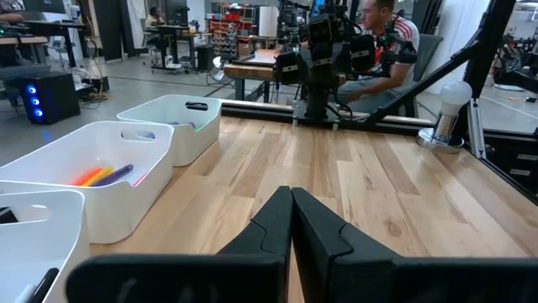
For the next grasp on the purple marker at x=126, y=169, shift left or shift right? left
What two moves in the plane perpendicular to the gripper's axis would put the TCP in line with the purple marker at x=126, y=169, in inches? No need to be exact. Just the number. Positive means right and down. (-10, 5)
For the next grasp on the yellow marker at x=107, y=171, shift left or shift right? left
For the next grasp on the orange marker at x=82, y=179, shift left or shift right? left
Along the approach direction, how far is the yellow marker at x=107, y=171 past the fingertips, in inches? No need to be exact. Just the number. 12
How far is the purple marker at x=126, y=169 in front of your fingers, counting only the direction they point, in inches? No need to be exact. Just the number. 12
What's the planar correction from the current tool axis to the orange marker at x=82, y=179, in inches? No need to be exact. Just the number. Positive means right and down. (-12, 5)
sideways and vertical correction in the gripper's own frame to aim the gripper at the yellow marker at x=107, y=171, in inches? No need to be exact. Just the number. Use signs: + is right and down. (-11, 5)
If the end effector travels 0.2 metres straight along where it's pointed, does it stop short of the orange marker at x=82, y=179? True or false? true
